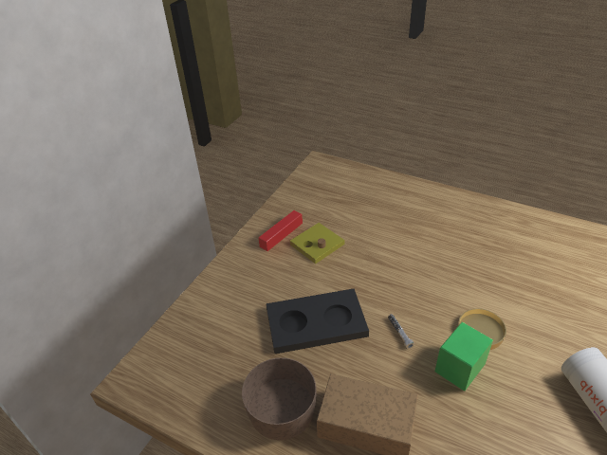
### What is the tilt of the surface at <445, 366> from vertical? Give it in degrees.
0°

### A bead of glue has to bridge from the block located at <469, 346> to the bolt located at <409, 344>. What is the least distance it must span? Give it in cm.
4cm

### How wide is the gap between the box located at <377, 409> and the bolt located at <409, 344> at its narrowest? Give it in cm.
8cm

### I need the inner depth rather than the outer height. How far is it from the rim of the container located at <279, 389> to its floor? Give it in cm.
4cm

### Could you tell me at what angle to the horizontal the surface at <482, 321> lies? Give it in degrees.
0°

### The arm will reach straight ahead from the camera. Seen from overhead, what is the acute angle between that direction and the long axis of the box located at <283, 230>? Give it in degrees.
42°

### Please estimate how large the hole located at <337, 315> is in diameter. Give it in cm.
4cm

